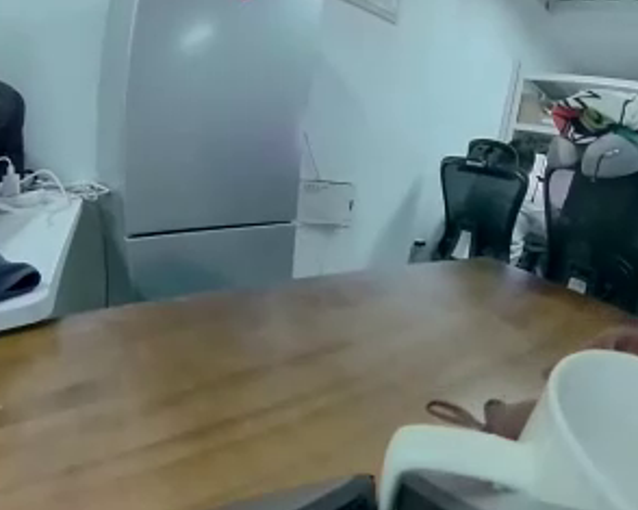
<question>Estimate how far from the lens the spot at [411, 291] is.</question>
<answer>Somewhere near 15.9 in.</answer>
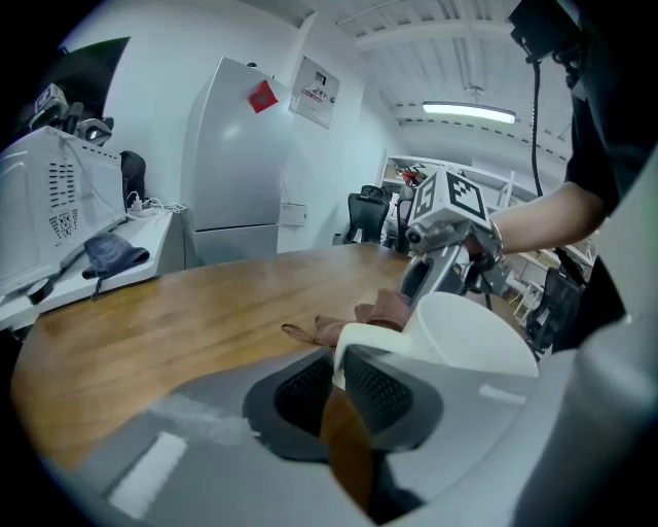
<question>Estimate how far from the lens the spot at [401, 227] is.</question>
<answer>Somewhere near 43.6 in.</answer>
